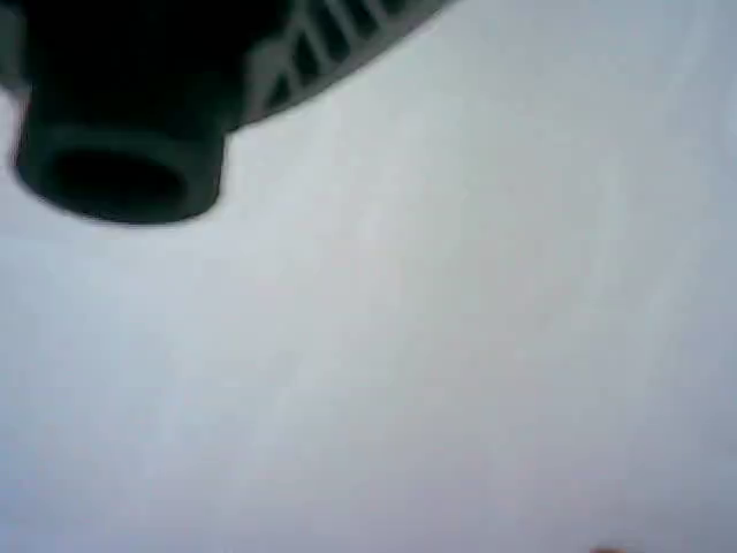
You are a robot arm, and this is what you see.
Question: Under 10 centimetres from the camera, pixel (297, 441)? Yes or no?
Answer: No

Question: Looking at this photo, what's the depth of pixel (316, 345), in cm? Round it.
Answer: 26

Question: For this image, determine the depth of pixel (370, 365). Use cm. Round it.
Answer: 26

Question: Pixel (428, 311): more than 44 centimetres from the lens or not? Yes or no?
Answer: No

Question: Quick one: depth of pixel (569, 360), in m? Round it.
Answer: 0.26

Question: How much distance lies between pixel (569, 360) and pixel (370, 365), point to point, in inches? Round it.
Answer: 4

